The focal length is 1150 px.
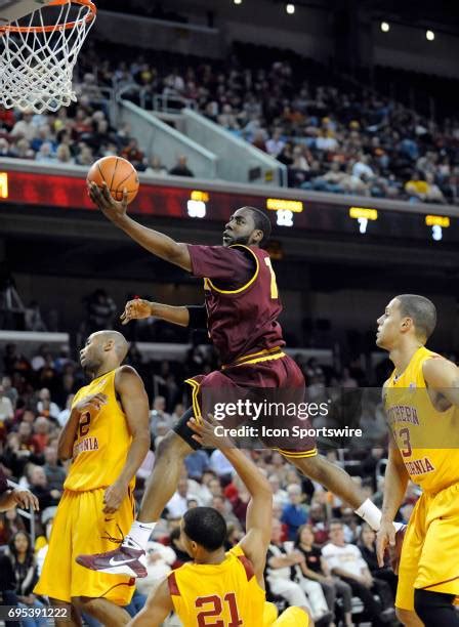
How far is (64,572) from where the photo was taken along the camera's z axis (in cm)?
661

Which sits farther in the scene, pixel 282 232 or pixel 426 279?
pixel 426 279

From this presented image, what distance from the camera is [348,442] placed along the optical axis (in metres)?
7.26

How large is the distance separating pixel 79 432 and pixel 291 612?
1.97 meters

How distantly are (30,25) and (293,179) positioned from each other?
450 inches

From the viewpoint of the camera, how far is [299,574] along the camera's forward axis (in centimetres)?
1172

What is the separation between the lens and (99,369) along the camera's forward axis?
7016mm

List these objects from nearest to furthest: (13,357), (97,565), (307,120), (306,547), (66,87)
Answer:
1. (97,565)
2. (66,87)
3. (306,547)
4. (13,357)
5. (307,120)

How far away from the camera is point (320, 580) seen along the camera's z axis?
1174 cm

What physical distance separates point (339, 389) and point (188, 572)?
8.17 ft

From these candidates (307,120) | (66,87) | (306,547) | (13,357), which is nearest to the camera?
(66,87)

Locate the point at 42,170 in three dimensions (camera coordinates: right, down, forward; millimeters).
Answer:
(-2626, -2007, 16109)

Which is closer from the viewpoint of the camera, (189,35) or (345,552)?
(345,552)

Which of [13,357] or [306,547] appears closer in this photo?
[306,547]

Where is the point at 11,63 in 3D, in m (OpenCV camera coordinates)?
(-1.65, -1.90, 8.68)

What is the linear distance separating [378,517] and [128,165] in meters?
2.52

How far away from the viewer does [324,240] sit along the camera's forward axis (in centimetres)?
1975

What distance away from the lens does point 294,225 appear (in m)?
18.2

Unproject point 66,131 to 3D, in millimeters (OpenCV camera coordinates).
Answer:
(-2542, -2829, 17844)

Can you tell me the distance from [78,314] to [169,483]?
1635cm

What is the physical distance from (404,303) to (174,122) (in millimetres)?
16405

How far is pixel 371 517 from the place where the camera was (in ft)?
22.2

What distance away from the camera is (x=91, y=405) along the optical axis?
6766 mm
